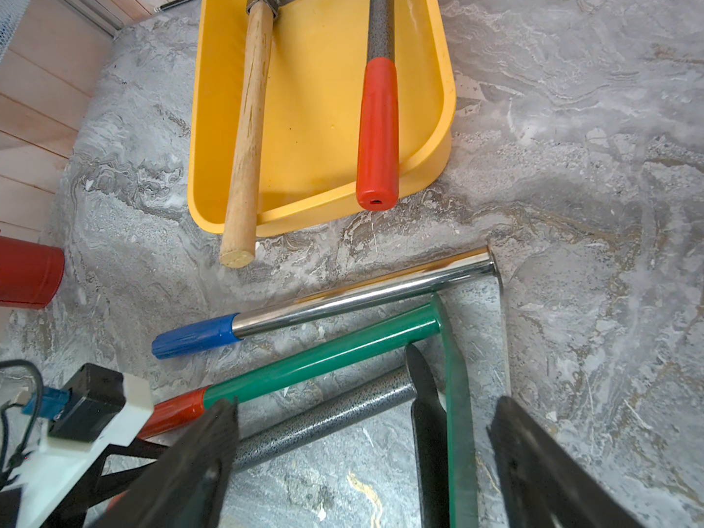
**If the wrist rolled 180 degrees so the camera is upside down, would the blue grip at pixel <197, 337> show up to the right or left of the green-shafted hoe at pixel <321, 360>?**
right

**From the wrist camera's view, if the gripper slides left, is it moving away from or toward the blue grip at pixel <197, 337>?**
toward

